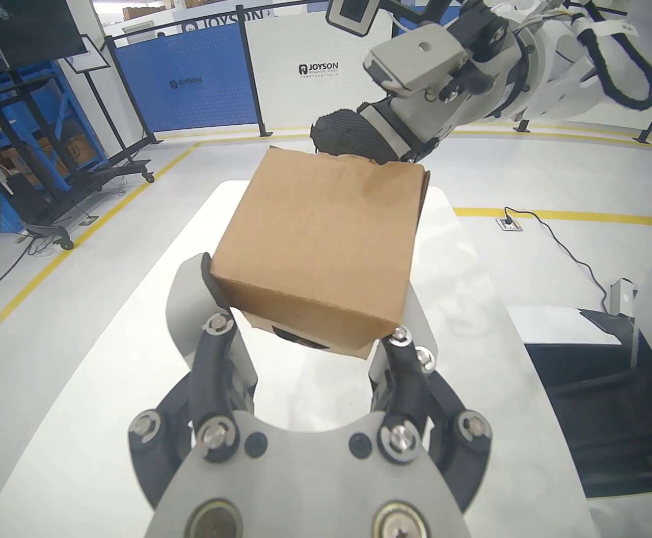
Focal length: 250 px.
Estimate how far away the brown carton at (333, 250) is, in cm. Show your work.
Real size ≈ 8.0 cm
Endpoints: (226, 230), (411, 265)
Size in the image = √((411 - 226)² + (265 - 230)²) = 188 px
Depth = focal length × real size / size in the image = 250 × 8.0 / 188 = 10.6 cm
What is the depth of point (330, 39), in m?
2.203
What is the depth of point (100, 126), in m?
2.417
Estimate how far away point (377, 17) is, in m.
2.028
